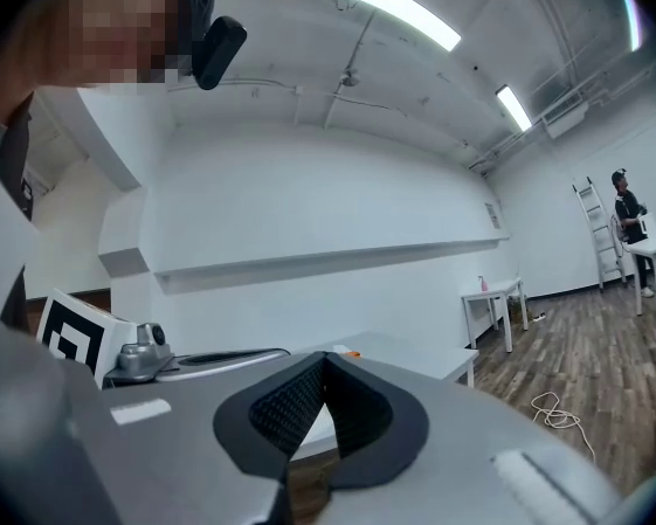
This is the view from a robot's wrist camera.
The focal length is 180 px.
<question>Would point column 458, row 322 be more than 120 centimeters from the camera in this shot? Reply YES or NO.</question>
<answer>YES</answer>
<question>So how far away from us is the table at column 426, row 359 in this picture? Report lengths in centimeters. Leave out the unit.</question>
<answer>68</answer>
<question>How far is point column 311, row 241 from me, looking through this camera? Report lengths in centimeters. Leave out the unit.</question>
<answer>146</answer>
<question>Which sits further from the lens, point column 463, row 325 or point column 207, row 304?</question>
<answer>point column 463, row 325</answer>
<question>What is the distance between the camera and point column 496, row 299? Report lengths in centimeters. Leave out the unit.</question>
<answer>203</answer>
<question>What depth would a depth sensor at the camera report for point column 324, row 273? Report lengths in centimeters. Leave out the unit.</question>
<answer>159</answer>
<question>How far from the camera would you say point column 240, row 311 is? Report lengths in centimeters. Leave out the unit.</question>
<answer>131</answer>
